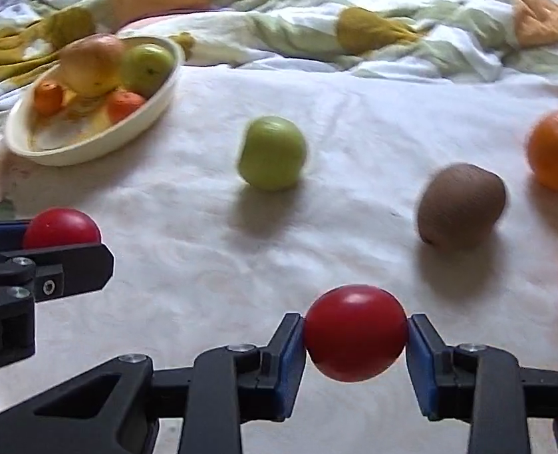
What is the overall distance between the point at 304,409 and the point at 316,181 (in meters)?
0.166

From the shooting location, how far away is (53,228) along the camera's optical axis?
18.5 centimetres

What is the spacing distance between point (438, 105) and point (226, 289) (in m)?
0.228

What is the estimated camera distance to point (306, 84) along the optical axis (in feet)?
1.428

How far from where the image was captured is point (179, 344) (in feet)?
0.939

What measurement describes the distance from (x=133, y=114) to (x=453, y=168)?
0.257 metres

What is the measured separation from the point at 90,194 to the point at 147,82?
115 millimetres

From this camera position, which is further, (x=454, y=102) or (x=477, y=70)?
(x=477, y=70)

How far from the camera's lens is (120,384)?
83mm

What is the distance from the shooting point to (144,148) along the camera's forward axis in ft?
1.368

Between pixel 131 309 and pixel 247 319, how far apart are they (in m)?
0.080

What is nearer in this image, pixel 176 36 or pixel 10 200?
pixel 10 200

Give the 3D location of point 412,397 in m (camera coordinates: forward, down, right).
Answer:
(0.239, 0.089, 0.067)

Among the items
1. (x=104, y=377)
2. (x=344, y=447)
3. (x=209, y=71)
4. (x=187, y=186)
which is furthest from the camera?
(x=209, y=71)

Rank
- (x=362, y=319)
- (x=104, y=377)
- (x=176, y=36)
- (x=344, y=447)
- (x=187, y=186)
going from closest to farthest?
1. (x=104, y=377)
2. (x=362, y=319)
3. (x=344, y=447)
4. (x=187, y=186)
5. (x=176, y=36)

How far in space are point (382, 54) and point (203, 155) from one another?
0.409m

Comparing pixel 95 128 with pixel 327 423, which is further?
pixel 95 128

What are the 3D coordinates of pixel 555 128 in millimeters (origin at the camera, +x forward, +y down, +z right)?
(287, -65, 181)

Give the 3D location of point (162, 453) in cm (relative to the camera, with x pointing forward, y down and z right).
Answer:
(23.9, 11.9, -6.5)

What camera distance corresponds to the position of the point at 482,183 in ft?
0.897

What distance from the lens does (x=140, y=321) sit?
30.2 cm

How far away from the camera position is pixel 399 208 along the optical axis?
0.322 m

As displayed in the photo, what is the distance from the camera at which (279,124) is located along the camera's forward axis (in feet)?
1.097
